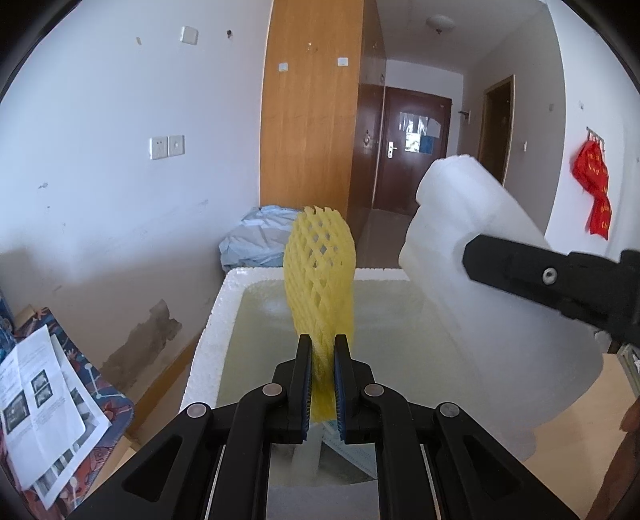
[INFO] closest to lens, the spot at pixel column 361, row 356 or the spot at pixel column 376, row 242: the spot at pixel column 361, row 356
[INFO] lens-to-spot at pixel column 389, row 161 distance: 3.3m
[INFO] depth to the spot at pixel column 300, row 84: 1.1m
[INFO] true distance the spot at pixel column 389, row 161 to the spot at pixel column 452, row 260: 3.8m
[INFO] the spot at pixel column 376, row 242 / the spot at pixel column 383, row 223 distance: 0.7m
